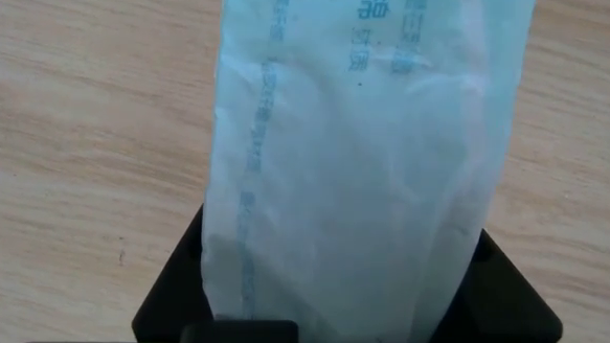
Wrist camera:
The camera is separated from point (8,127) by 15.3 cm.
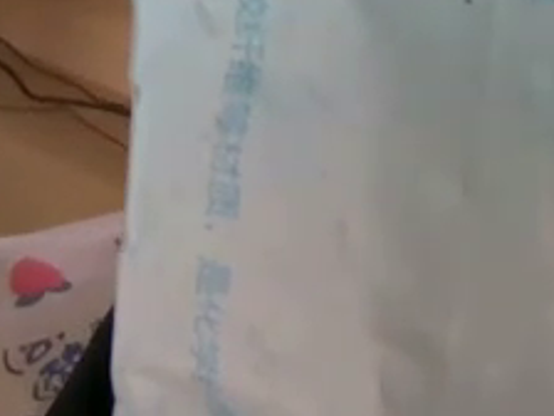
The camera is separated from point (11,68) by 88.3 cm.
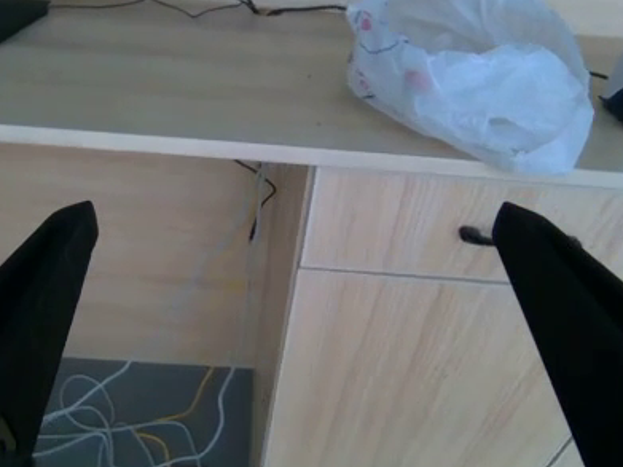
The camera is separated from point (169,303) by 129.4 cm.
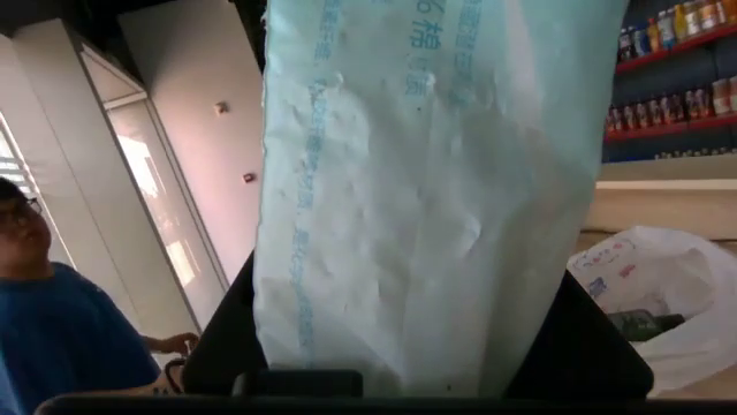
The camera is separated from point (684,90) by 212.7 cm.
